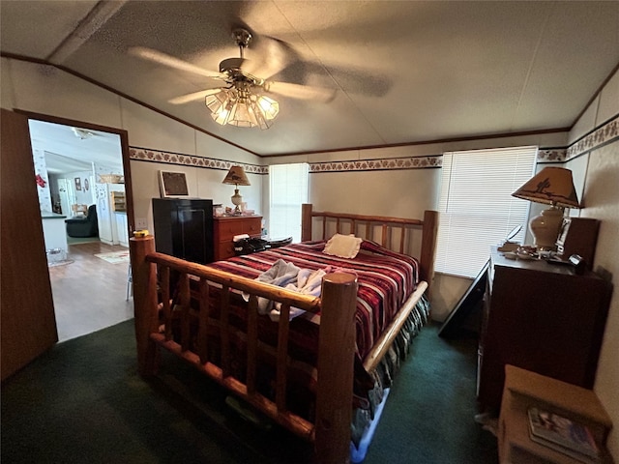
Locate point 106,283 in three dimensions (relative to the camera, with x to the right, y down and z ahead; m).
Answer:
(-2.96, 0.76, 3.68)

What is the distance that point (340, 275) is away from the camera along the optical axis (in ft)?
3.28

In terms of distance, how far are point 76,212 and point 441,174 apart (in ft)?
32.0

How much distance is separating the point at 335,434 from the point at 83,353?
88.3 inches

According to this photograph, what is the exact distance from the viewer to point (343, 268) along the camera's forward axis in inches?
87.2

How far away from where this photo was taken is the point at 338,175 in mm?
3311

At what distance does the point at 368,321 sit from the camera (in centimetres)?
146

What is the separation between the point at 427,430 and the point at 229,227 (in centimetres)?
278

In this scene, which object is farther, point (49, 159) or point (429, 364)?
point (49, 159)

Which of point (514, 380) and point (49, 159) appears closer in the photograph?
point (514, 380)

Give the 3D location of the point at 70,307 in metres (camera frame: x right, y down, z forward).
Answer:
(-2.75, 0.87, 2.89)

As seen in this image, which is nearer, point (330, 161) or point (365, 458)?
point (365, 458)

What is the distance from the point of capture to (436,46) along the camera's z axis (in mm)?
1370

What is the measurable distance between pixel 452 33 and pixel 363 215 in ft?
6.67

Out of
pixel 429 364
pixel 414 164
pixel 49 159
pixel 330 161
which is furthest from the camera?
pixel 49 159

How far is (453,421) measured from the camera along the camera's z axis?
5.12 ft

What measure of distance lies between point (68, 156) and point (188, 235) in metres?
5.51

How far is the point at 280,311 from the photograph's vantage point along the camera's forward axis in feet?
3.72

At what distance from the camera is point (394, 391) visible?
1.82m

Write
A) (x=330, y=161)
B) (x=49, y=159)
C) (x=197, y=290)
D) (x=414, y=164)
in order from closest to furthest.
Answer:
(x=197, y=290), (x=414, y=164), (x=330, y=161), (x=49, y=159)

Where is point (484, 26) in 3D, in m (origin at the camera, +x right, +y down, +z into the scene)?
(0.83, -0.98, 1.20)

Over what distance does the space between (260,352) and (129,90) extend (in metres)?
2.69

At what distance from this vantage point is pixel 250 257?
7.86 feet
